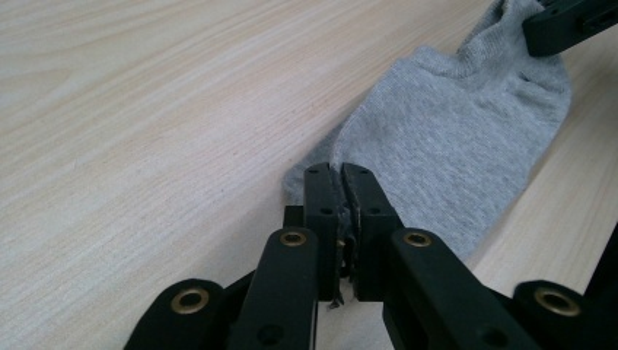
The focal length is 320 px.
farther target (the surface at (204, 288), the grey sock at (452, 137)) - The grey sock at (452, 137).
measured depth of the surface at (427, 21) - 8.6 inches.
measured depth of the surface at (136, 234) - 4.8 inches.
